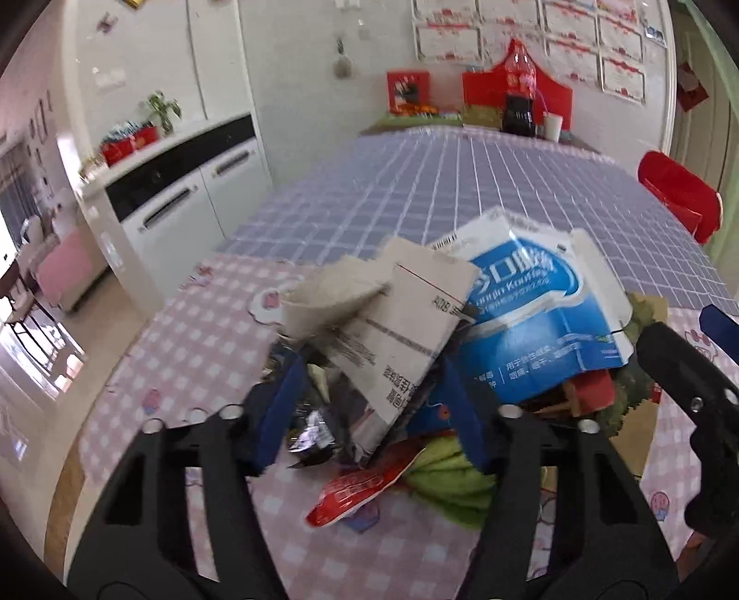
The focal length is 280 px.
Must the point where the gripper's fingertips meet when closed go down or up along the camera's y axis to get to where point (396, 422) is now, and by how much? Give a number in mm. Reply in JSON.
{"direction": "down", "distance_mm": 25}

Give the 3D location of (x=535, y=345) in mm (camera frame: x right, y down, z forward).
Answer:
(76, 29, 115)

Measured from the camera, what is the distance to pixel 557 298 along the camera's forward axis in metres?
0.124

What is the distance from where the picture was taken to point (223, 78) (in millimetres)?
1061

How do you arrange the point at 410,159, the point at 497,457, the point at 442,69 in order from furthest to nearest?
the point at 442,69, the point at 410,159, the point at 497,457

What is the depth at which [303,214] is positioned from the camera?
15.34 inches

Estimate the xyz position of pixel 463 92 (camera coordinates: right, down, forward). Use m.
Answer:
(0.382, -0.801, 0.945)

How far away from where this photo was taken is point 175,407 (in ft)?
0.571

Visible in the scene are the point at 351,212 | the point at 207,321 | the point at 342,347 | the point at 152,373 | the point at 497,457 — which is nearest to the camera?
the point at 497,457

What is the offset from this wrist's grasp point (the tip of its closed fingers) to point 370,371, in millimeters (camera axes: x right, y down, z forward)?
(-1, 10, 10)

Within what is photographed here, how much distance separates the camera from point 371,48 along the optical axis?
35.69 inches

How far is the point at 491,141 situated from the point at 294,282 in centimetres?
67.9

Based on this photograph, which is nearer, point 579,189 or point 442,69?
point 579,189

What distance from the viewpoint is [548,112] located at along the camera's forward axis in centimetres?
68.0

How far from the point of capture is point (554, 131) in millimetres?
706

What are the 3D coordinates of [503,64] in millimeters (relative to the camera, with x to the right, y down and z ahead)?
(536, -894, 804)

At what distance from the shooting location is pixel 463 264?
0.129m

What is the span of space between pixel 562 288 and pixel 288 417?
14.9cm

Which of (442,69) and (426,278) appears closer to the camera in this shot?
(426,278)

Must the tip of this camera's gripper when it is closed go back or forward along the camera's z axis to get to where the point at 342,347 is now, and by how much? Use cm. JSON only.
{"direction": "forward", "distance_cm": 3.8}

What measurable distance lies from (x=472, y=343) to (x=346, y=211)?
0.966ft

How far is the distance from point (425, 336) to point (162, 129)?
4.789 feet

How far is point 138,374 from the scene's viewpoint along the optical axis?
195 mm

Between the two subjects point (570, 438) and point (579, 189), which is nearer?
point (570, 438)

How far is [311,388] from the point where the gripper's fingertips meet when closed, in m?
0.046

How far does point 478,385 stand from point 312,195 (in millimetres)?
416
